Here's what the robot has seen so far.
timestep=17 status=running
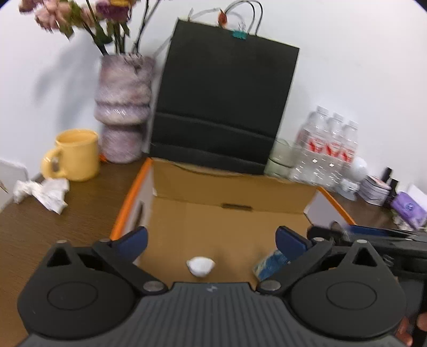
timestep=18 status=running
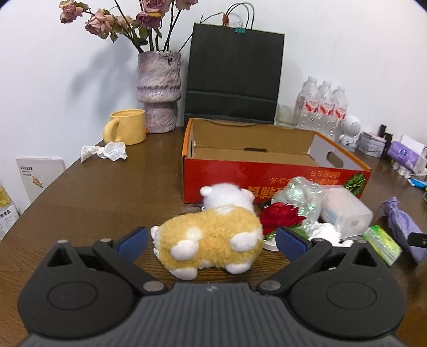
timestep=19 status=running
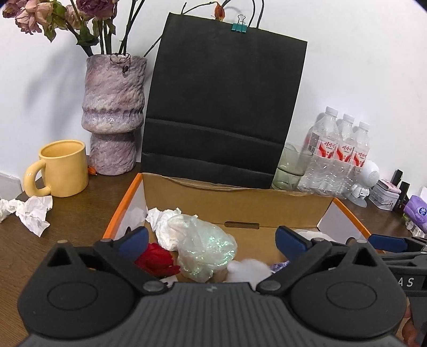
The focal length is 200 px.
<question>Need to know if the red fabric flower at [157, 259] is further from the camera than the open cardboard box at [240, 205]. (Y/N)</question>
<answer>N</answer>
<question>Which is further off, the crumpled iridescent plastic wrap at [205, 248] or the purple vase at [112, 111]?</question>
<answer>The purple vase</answer>
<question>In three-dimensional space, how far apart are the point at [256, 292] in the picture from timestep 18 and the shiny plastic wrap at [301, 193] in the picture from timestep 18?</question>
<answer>About 200 millimetres</answer>
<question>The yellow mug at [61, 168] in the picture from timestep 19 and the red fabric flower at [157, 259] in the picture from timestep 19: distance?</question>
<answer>About 234 millimetres</answer>
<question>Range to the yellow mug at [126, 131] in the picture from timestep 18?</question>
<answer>About 445 millimetres</answer>
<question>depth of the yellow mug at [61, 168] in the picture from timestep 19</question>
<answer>About 255 millimetres</answer>
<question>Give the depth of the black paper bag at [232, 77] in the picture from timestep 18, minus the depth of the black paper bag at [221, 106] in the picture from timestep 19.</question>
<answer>160 millimetres</answer>
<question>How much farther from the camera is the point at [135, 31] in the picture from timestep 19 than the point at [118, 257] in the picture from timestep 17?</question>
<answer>261 millimetres</answer>
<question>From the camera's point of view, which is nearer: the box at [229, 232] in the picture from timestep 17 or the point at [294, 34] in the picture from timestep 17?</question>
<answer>The box at [229, 232] in the picture from timestep 17</answer>
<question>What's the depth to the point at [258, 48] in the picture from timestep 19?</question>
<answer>About 280 millimetres</answer>
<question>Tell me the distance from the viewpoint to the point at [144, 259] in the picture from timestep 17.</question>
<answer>About 222 millimetres</answer>
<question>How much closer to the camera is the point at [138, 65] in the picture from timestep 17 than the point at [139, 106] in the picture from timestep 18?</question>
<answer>297 millimetres</answer>
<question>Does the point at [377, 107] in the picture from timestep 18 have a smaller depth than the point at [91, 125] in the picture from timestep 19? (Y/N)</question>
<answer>N</answer>
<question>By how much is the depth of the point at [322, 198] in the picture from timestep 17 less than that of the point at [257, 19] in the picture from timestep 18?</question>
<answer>129 millimetres</answer>
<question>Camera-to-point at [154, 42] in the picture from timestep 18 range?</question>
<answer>About 433 millimetres</answer>
